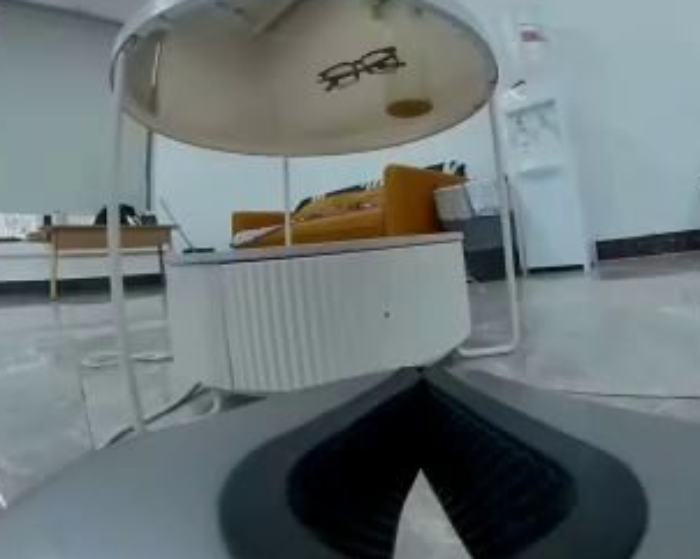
Operator: I'm wondering how far the round coffee table seen at column 302, row 49 is from the point at column 355, row 363.
(1) 36.7 cm
(2) 22.8 cm
Robot: 1
Operator: checking depth order, the round coffee table seen at column 302, row 49 or the point at column 276, row 100 nearer the camera?
(1) the point at column 276, row 100
(2) the round coffee table seen at column 302, row 49
Robot: 2
Operator: Which is closer to where the photo was taken from, the point at column 657, row 45 or the point at column 302, row 124?
(1) the point at column 657, row 45
(2) the point at column 302, row 124
Robot: 2
